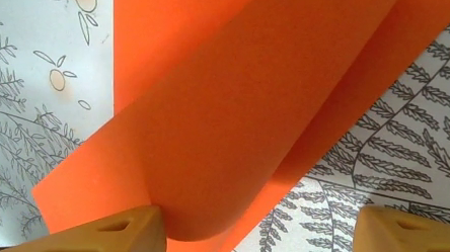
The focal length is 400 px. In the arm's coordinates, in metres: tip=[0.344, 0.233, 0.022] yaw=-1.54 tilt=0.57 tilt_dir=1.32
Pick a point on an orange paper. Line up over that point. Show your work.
Orange paper: pixel (247, 62)
Spot straight below the gripper: (282, 204)
Gap right in the picture ≈ 0.001 m
Gap up in the picture ≈ 0.041 m
Picture right, in the arm's axes = (cos(yaw), sin(yaw)) = (cos(-1.54), sin(-1.54)) = (0.031, -1.000)
Picture up, in the arm's axes = (-sin(yaw), cos(yaw)) = (1.000, 0.031)
Move = gap right × picture right + gap up × picture up = 0.001 × (0.031, -1.000) + 0.041 × (1.000, 0.031) = (0.041, 0.000) m
Goal = tip + move = (0.344, 0.233) + (0.041, 0.000) = (0.385, 0.233) m
Distance to move = √(0.041² + 0.000²) = 0.041 m
Lined up before moving (within 0.02 m)? 0.041 ≥ 0.02, so no
